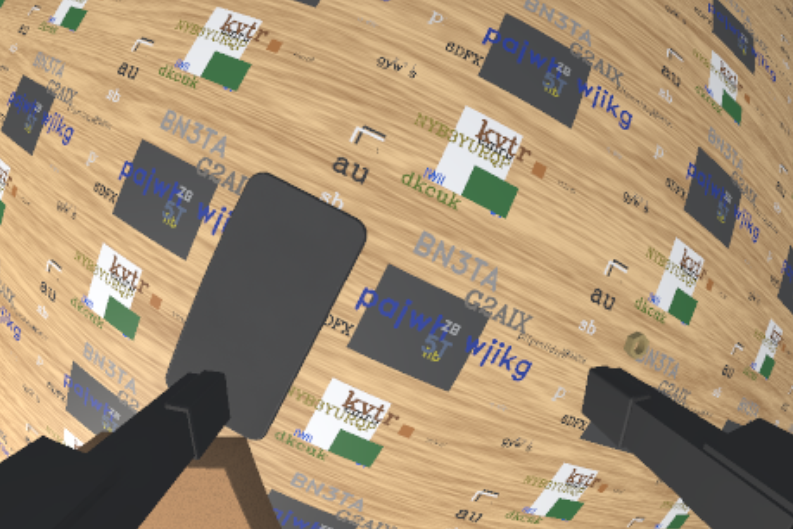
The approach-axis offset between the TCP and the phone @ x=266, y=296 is 11.5 centimeters.
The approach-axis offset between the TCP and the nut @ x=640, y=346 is 12.0 centimeters.
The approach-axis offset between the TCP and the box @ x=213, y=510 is 8.1 centimeters.
